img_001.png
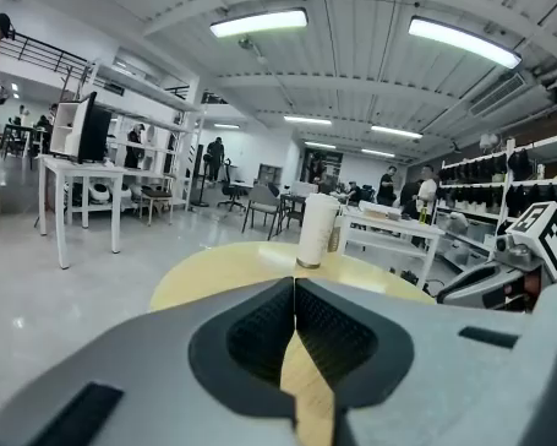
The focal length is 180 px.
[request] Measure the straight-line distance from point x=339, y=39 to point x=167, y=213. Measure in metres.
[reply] 3.63 metres
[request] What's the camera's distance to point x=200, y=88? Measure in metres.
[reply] 2.96 metres
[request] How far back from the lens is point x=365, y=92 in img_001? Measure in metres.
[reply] 2.48 metres
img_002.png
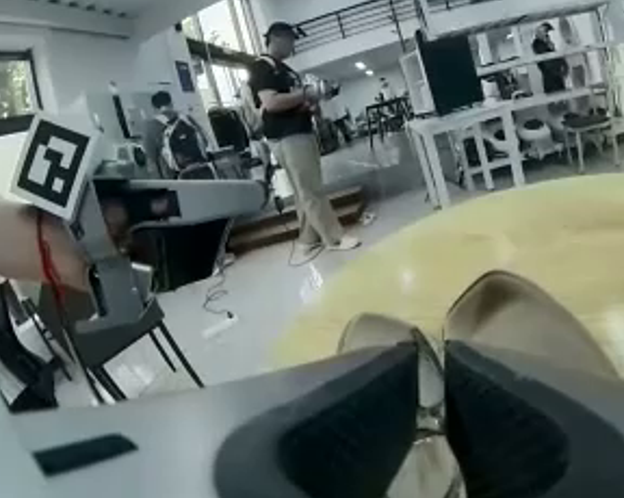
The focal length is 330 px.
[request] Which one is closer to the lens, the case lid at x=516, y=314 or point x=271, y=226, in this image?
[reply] the case lid at x=516, y=314
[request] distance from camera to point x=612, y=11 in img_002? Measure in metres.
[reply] 1.72 metres
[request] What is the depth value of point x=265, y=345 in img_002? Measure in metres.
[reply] 1.82 metres
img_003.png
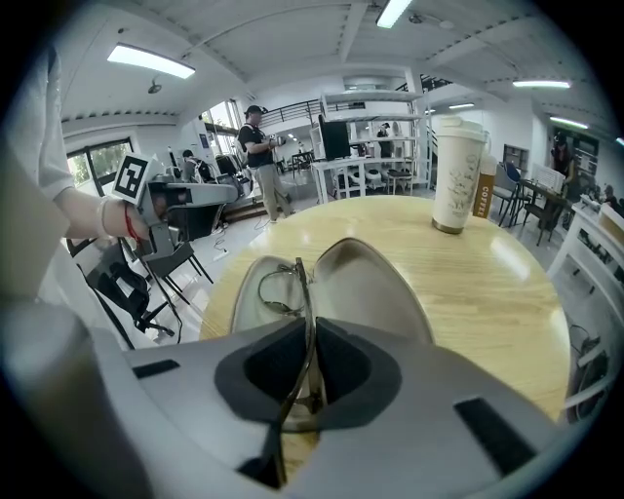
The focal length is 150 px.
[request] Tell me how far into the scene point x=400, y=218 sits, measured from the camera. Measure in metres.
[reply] 0.29 metres
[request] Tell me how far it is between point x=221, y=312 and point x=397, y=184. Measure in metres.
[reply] 3.15 metres
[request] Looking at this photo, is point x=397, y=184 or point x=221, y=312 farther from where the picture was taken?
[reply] point x=397, y=184
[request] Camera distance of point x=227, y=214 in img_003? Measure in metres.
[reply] 3.10 metres
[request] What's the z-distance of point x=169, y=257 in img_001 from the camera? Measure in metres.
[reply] 1.69 metres
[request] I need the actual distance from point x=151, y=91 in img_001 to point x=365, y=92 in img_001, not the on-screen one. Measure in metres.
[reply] 3.50 metres
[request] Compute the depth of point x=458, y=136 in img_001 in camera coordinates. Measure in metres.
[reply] 3.12 metres
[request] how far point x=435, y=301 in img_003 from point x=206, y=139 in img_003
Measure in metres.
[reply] 5.52 metres
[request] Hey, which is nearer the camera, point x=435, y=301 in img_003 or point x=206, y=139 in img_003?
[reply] point x=435, y=301 in img_003
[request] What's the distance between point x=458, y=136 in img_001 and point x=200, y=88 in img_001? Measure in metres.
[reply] 6.23 metres
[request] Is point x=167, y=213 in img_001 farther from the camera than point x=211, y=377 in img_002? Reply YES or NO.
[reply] YES
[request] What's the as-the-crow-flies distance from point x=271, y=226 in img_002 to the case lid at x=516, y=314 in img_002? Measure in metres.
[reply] 3.33 metres
